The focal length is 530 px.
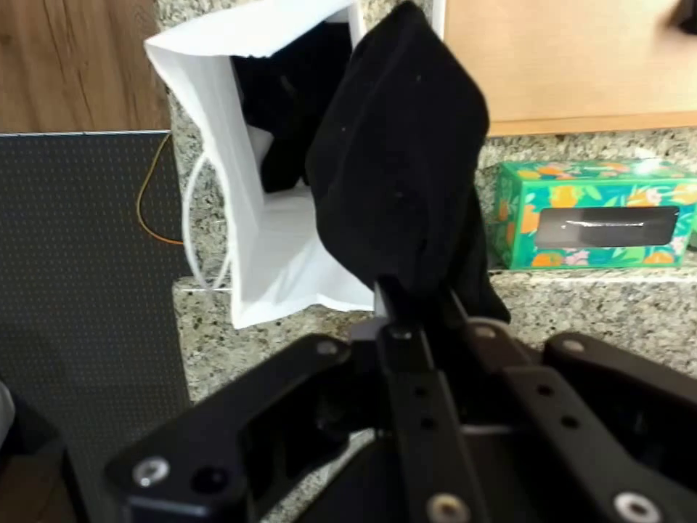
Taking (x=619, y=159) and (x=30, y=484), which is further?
(x=30, y=484)

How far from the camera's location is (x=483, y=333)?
13.0 centimetres

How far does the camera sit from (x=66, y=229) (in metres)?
1.609

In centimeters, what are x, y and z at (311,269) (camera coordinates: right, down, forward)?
(-3.6, 0.7, 51.7)

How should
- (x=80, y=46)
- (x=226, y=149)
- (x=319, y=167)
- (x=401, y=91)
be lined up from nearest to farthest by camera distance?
(x=401, y=91)
(x=319, y=167)
(x=226, y=149)
(x=80, y=46)

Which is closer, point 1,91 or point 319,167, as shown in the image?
point 319,167

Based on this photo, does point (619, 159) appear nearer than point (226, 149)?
No

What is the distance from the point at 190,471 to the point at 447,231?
98 mm

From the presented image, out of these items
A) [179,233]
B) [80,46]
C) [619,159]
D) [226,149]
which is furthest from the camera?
[179,233]

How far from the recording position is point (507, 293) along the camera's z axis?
27.42 inches

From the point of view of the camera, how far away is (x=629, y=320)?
72.7 cm

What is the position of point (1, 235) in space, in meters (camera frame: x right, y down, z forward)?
(-1.079, -0.080, 1.603)

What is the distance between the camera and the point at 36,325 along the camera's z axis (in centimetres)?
175.1

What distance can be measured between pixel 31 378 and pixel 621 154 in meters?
1.945

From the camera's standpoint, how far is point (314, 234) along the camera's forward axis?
603mm

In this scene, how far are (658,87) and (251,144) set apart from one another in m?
0.524

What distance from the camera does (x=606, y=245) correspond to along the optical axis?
0.699 metres

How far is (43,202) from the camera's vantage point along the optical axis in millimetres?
1567

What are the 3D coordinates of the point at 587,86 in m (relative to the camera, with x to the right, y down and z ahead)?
(0.302, -0.222, 0.696)

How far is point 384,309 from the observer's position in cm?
14.9

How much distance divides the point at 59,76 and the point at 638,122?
140.4 cm

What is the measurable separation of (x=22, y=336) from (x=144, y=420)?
52.4 centimetres

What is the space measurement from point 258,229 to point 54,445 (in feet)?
6.181
